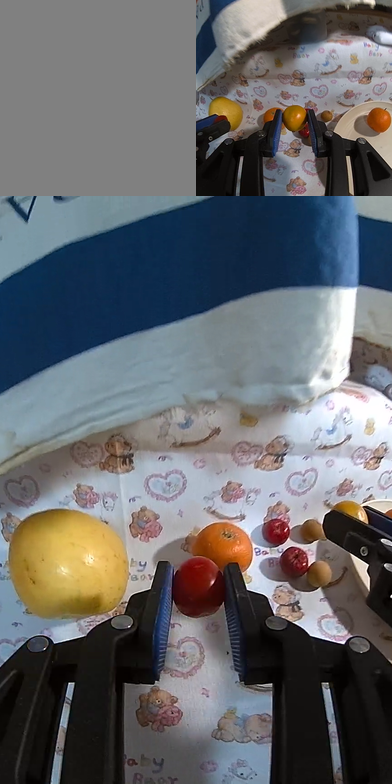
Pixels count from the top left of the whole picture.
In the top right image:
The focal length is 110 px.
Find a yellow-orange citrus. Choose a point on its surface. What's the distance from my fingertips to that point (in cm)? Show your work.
Where the fingertips would meet: pixel (295, 114), depth ≈ 12.9 cm
Yellow-orange citrus: pixel (294, 117), depth ≈ 11.1 cm
Ahead = object depth − fingertip depth = 11.1 − 12.9 = -1.8 cm
Right of the fingertips ≈ -0.1 cm
Down from the fingertips ≈ -0.1 cm
Straight-line distance = √(ahead² + right² + down²) = √((-1.8)² + (-0.1)² + (-0.1)²) = 1.8 cm
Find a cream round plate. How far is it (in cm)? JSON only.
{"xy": [348, 124], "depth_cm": 17.9}
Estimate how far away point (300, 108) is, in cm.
11.8
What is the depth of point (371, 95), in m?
0.189
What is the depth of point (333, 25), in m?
0.233
